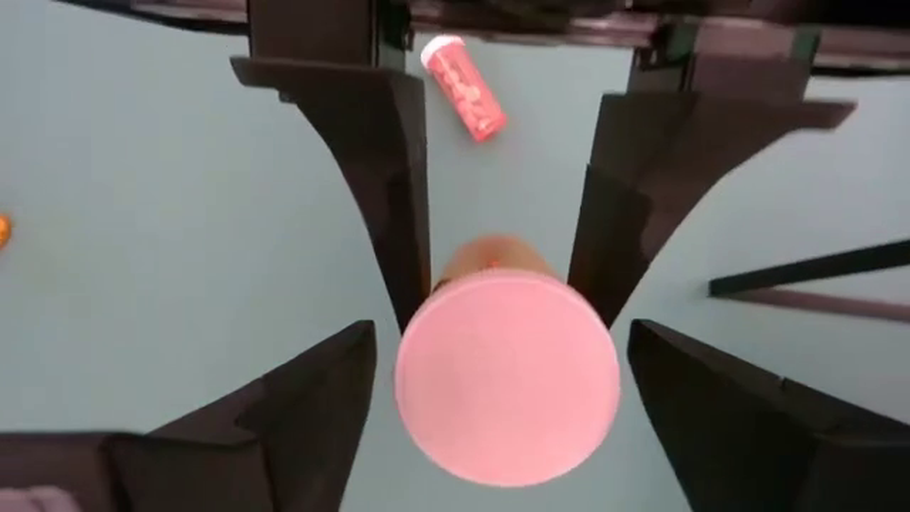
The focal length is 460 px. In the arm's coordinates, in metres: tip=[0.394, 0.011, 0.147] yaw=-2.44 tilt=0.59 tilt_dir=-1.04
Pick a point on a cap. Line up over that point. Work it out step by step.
Cap: at (508, 383)
Going straight down, the gripper lands at: (501, 335)
Gap right in the image ≈ -0.002 m
Gap up in the image ≈ -0.010 m
Image right, in the arm's axes = (cos(yaw), sin(yaw)) = (cos(-2.44), sin(-2.44)) = (-0.764, -0.645)
Image up, in the arm's axes = (-sin(yaw), cos(yaw)) = (0.645, -0.764)
Move = gap right · image right + gap up · image up = -0.002 · (-0.764, -0.645) + (-0.010) · (0.645, -0.764) = (-0.005, 0.009) m
Goal = tip + move = (0.394, 0.011) + (-0.005, 0.009) = (0.389, 0.020) m
Distance to move = √((-0.005)² + 0.009²) = 0.010 m
Lined up before the move (within 0.02 m)? 0.010 < 0.02, so yes
